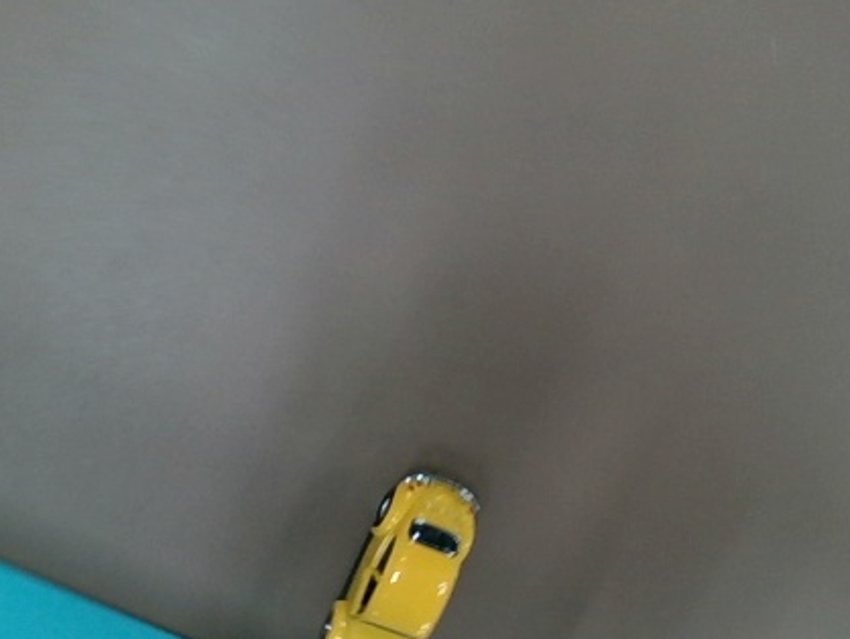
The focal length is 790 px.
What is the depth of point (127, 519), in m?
0.374
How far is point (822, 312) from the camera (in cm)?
40.5
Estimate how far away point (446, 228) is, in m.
0.371
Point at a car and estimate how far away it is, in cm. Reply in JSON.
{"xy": [405, 576], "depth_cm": 36.4}
